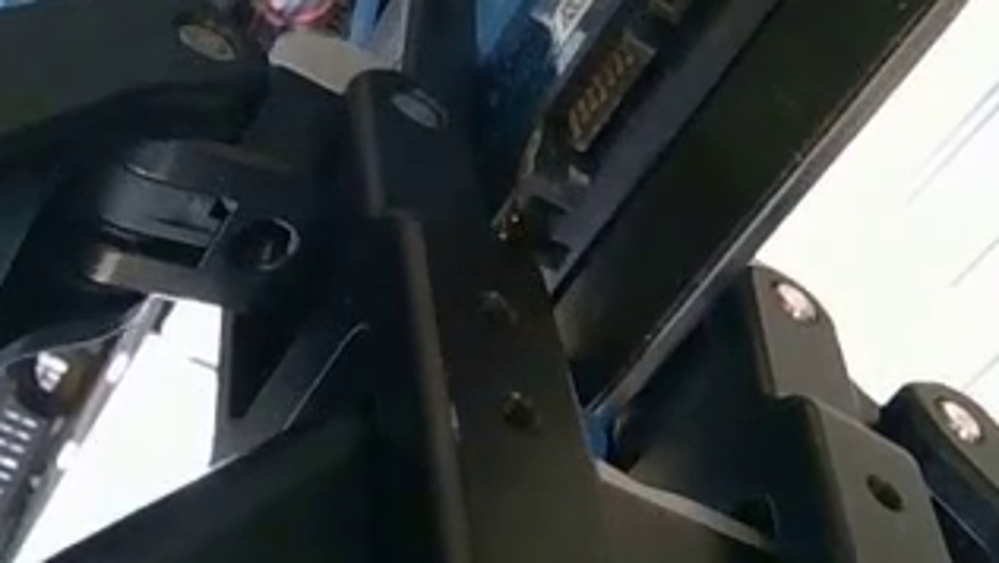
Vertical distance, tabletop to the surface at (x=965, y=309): 0.0 inches
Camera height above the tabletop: 14.6 inches
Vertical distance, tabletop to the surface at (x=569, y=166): 10.7 inches
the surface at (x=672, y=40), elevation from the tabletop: 10.7 inches
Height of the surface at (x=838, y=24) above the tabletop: 10.9 inches
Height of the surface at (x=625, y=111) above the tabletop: 10.7 inches
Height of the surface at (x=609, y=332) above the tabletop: 11.0 inches
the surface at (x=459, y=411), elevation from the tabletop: 12.3 inches
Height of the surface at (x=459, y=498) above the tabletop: 12.6 inches
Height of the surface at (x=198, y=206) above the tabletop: 11.2 inches
